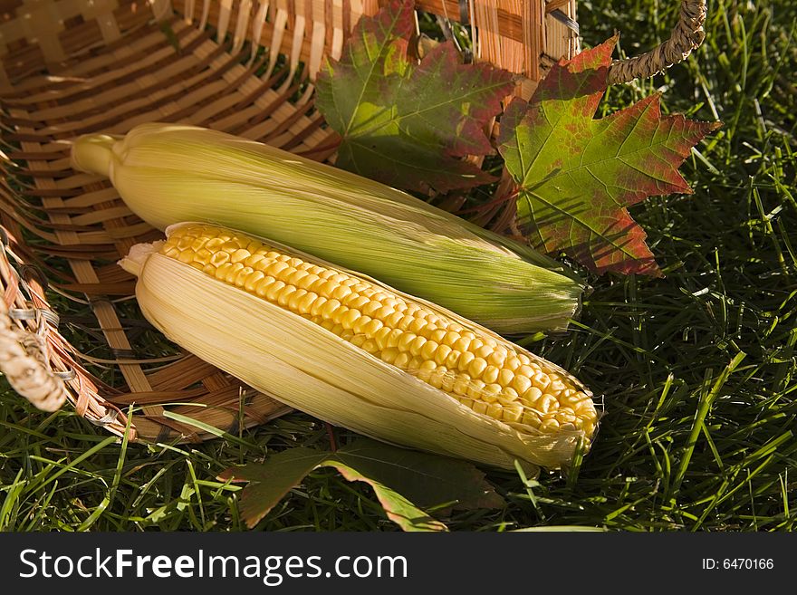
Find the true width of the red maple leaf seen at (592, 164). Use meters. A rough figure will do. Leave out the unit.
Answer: 0.09
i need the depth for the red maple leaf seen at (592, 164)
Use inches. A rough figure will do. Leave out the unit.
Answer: 19
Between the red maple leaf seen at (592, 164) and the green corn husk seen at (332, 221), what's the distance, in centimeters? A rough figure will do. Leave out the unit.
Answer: 11
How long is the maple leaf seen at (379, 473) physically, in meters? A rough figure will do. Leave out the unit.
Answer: 0.11
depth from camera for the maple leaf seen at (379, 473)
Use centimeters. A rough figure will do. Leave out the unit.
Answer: 44
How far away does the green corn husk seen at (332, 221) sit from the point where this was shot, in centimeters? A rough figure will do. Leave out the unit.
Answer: 49
